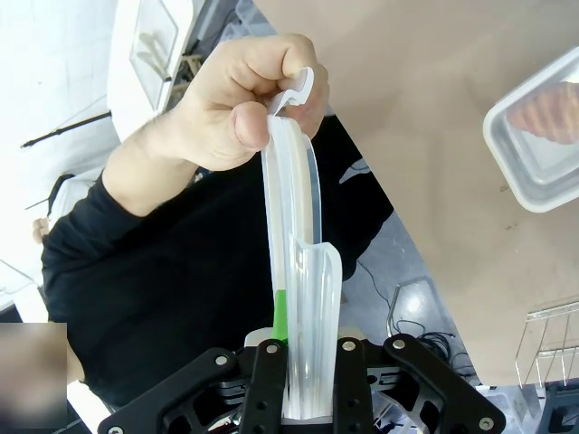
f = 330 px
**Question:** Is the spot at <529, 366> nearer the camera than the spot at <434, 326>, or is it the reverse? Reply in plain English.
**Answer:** Checking the spot at <529, 366> against the spot at <434, 326>, the one with less depth is the spot at <529, 366>.

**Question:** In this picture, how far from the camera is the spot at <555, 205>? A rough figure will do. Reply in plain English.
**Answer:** The spot at <555, 205> lies at roughly 28 cm from the camera.

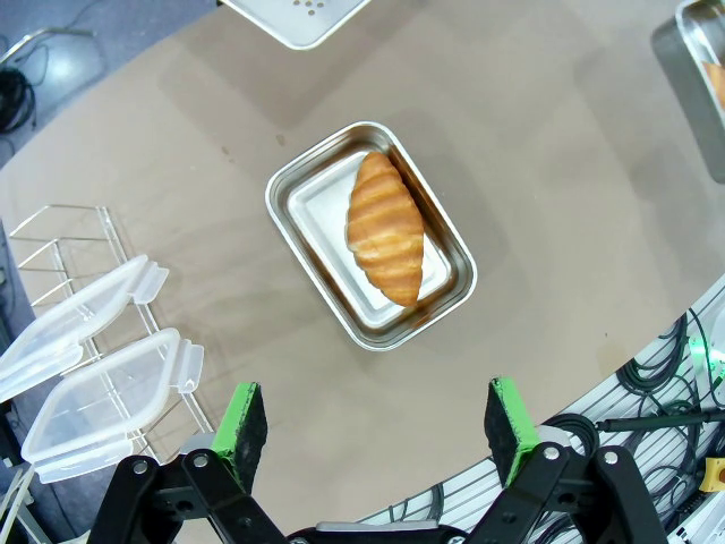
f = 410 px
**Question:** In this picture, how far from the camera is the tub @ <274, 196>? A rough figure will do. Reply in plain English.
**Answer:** The tub @ <274, 196> lies at roughly 37 cm from the camera.

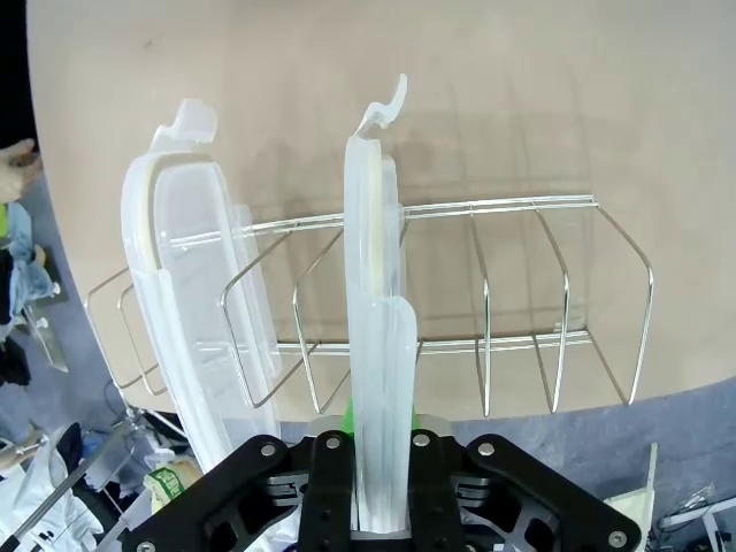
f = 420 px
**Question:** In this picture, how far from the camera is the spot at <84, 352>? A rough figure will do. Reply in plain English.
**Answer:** The spot at <84, 352> lies at roughly 178 cm from the camera.

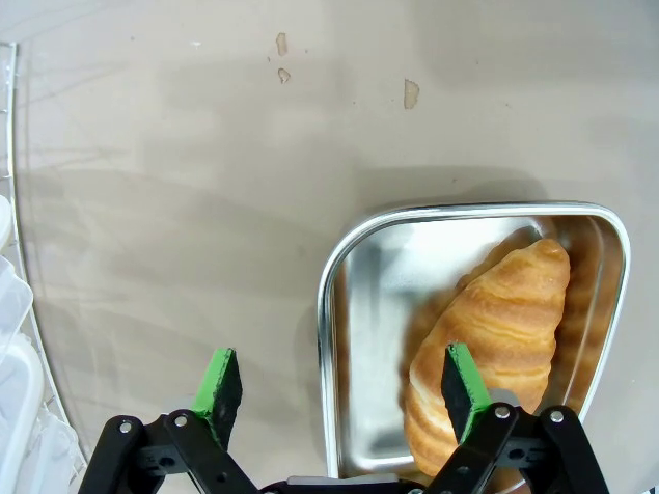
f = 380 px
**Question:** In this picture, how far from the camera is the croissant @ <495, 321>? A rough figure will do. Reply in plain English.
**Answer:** The croissant @ <495, 321> lies at roughly 15 cm from the camera.

